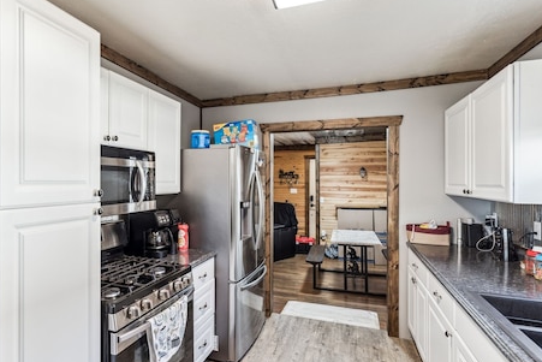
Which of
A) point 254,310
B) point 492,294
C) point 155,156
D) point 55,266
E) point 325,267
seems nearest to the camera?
point 55,266

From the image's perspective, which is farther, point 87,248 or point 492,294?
point 492,294

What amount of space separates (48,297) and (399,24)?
8.09 ft

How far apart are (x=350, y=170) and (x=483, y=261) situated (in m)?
4.41

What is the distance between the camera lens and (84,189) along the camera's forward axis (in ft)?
4.36

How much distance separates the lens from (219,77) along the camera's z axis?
10.1 ft

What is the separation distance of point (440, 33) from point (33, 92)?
249 cm

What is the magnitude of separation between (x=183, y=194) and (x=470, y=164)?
2302 millimetres

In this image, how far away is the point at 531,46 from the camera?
2549 millimetres

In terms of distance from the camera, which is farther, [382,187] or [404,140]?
[382,187]

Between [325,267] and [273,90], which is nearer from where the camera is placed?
[273,90]

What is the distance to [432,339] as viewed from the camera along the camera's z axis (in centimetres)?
239

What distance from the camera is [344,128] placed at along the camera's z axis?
3571mm

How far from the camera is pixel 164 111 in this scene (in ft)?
8.36

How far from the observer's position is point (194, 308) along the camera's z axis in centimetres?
230

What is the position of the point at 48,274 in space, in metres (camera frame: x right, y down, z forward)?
(-0.86, 0.36, 1.13)

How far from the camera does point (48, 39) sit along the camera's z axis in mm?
1154

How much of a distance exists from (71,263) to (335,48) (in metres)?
2.30

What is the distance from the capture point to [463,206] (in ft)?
11.0

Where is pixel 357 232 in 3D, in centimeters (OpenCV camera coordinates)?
(138, 87, 561)

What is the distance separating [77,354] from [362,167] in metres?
6.28

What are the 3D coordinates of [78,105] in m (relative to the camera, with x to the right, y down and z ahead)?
(-0.83, -0.32, 1.30)

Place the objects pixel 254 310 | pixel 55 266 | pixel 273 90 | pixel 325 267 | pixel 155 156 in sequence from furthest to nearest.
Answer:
pixel 325 267
pixel 273 90
pixel 254 310
pixel 155 156
pixel 55 266
